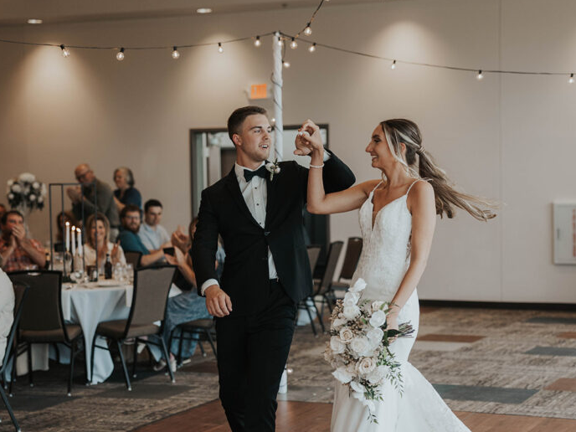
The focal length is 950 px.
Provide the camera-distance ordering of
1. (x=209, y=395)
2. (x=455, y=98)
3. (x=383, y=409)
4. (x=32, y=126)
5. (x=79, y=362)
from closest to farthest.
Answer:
(x=383, y=409), (x=209, y=395), (x=79, y=362), (x=455, y=98), (x=32, y=126)

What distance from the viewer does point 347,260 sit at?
33.8 ft

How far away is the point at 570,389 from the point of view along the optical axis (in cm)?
668

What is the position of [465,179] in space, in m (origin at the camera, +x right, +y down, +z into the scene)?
(2.27, -0.47, 12.09)

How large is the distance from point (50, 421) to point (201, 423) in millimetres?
1013

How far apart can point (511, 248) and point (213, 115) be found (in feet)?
14.8

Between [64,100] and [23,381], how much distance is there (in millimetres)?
7154

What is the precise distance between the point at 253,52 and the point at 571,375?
24.0ft

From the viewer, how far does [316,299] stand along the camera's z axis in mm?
11562

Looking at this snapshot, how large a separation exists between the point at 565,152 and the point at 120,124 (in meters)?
6.30

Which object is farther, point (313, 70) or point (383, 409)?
point (313, 70)

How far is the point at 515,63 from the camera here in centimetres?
1177

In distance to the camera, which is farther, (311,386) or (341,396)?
(311,386)

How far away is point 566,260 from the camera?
11567 mm

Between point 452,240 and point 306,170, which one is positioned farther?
point 452,240

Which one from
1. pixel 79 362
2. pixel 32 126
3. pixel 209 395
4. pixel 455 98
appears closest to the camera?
pixel 209 395

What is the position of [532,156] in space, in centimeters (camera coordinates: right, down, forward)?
(304, -74, 1172)

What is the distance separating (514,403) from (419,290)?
5.84 m

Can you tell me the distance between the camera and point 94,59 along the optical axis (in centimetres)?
1394

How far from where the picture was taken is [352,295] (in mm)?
3440

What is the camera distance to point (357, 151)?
41.2 ft

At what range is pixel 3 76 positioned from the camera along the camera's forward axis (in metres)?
14.4

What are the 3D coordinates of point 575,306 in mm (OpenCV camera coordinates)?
(3551, 1111, 11552)
